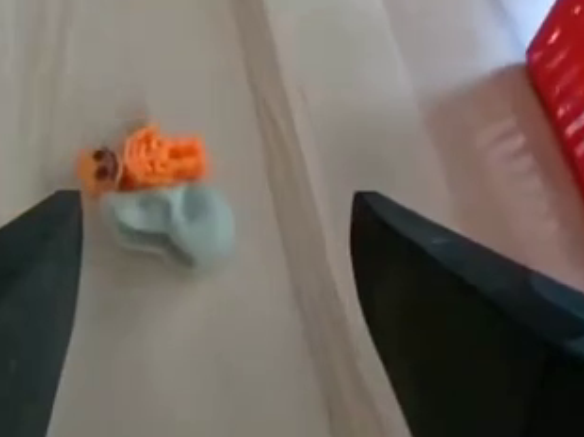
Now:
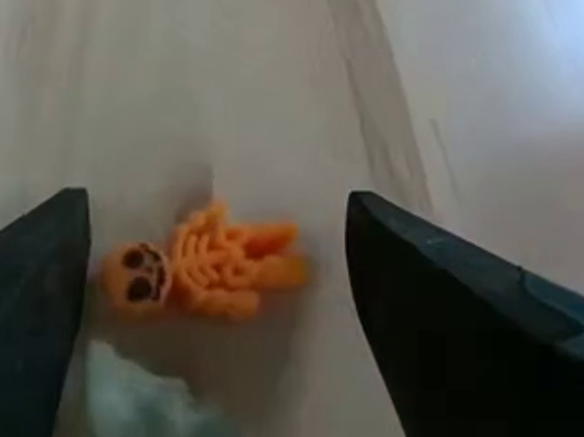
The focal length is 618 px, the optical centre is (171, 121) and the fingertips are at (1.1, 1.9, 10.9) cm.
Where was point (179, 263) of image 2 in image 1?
[127, 159]
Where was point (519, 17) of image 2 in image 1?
[362, 18]
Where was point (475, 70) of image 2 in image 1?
[331, 54]
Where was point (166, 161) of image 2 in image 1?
[119, 103]
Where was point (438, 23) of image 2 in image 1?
[306, 22]
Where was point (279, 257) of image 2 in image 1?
[189, 158]
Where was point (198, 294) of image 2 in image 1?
[139, 178]
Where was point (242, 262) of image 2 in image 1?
[166, 160]
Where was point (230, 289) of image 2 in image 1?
[159, 175]
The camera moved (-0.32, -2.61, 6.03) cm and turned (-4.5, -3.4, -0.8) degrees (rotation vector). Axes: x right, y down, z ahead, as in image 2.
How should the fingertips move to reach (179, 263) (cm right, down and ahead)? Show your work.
Match in image 1: (127, 159)
Lens distortion: small
With the camera's turn undone = (127, 159) rotated by (4.5, 3.4, 0.8) degrees = (164, 110)
Disparity in y = 110 - 263 = -153 px
Pixels from centre = 110 - 121 = -11 px
Depth = (focal length * move down - pixels from centre * move ahead) / disparity = (618 * (-2.61) - (-11) * 6.03) / (-153) = (-1612.98 - (-66.33)) / (-153) = -1546.65 / (-153) = 10.1 cm
Right of the camera = (x - centre x) * depth / focal length = (179 - 171) * 10.1 / 618 = 0.1 cm
Down from the camera = (y - centre y) * depth / focal length = (263 - 121) * 10.1 / 618 = 2.3 cm
Offset = (right, down, depth) - fingertips = (0.1, 2.3, 10.1) - (1.1, 1.9, 10.9) = (-1.0, 0.4, -0.8) cm
Between the fingers? yes
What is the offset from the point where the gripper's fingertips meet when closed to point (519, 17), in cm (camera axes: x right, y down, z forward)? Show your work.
Match in image 1: (362, 18)
Lens distortion: small
With the camera's turn undone = (362, 18) rotated by (4.5, 3.4, 0.8) degrees = (408, -32)
Disparity in x = 408 - 519 = -111 px
Pixels from centre = 408 - 171 = 237 px
Depth = (focal length * move right - pixels from centre * move ahead) / disparity = (618 * (-0.32) - 237 * 6.03) / (-111) = (-197.76 - 1429.11) / (-111) = -1626.87 / (-111) = 14.7 cm
Right of the camera = (x - centre x) * depth / focal length = (519 - 171) * 14.7 / 618 = 8.3 cm
Down from the camera = (y - centre y) * depth / focal length = (17 - 121) * 14.7 / 618 = -2.5 cm
Offset = (right, down, depth) - fingertips = (8.3, -2.5, 14.7) - (1.1, 1.9, 10.9) = (7.2, -4.4, 3.8) cm
Between the fingers? no
